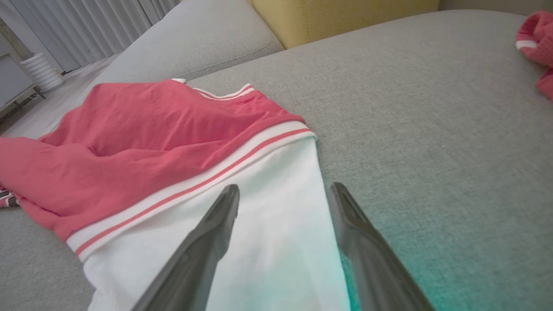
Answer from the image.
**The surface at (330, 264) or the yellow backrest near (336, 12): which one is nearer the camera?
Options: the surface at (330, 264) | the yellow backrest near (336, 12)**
the surface at (330, 264)

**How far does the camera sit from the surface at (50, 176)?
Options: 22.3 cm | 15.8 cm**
15.8 cm

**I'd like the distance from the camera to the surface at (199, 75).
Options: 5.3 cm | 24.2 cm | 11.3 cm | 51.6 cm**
51.6 cm

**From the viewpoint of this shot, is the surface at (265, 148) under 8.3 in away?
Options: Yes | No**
Yes

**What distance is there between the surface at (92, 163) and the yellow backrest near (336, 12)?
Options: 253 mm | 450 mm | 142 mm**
450 mm

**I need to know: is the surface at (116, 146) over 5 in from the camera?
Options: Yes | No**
Yes

